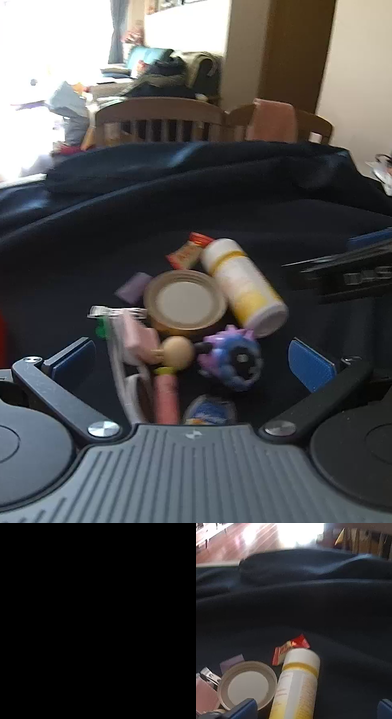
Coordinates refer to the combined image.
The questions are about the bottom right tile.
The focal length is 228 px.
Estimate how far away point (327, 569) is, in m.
0.398
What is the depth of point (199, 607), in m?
0.348
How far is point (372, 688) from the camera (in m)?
0.266
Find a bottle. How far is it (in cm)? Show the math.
Pixel: (294, 697)
Opposite edges: (275, 692), (315, 700)
Span in pixels = sqrt((315 - 275)^2 + (700 - 692)^2) = 41 px
Physical span: about 4.3 cm
Distance from the camera = focal length * physical span / span in pixels = 228 * 4.3 / 41 = 23.9 cm
